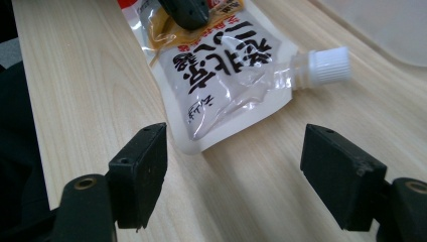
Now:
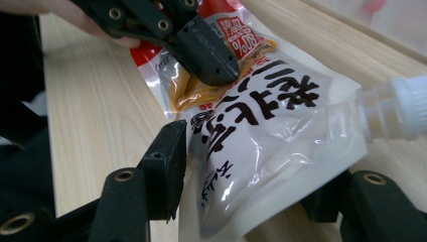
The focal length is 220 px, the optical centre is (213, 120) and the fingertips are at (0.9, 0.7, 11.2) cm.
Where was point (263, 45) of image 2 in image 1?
[233, 2]
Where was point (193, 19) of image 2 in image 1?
out of view
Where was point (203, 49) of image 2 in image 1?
out of view
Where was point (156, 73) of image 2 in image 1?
[138, 15]
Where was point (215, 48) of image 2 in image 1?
out of view
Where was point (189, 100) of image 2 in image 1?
[167, 39]
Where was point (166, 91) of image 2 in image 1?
[146, 31]
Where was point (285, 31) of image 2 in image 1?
out of view
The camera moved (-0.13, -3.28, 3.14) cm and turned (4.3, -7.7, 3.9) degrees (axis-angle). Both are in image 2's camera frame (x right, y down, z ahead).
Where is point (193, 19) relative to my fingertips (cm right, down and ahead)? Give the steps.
Same point in image 1: out of view, so can't triangulate
Depth by eye ≈ 11.7 cm
Right of the camera = (x − centre x) × depth / focal length = (193 − 213) × 11.7 / 220 = -1.1 cm
Down from the camera = (y − centre y) × depth / focal length = (19 − 120) × 11.7 / 220 = -5.4 cm
Offset = (right, down, depth) − fingertips = (-1.1, -5.4, 11.7) − (0.9, 0.7, 11.2) = (-2.0, -6.1, 0.5) cm
Between the fingers? no
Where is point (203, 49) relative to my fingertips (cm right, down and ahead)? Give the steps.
Same point in image 1: out of view, so can't triangulate
Depth by eye ≈ 11.8 cm
Right of the camera = (x − centre x) × depth / focal length = (203 − 213) × 11.8 / 220 = -0.5 cm
Down from the camera = (y − centre y) × depth / focal length = (49 − 120) × 11.8 / 220 = -3.8 cm
Offset = (right, down, depth) − fingertips = (-0.5, -3.8, 11.8) − (0.9, 0.7, 11.2) = (-1.4, -4.5, 0.6) cm
Between the fingers? no
